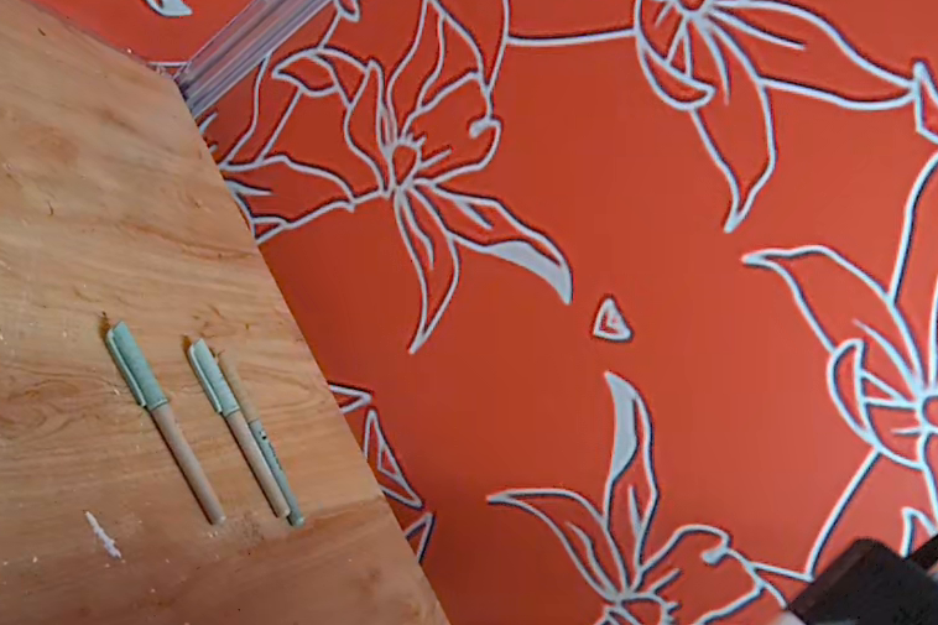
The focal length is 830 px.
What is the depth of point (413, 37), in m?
0.84
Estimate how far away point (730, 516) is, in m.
0.77
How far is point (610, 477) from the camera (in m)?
0.81
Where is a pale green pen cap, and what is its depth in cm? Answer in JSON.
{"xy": [118, 334], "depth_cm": 53.5}
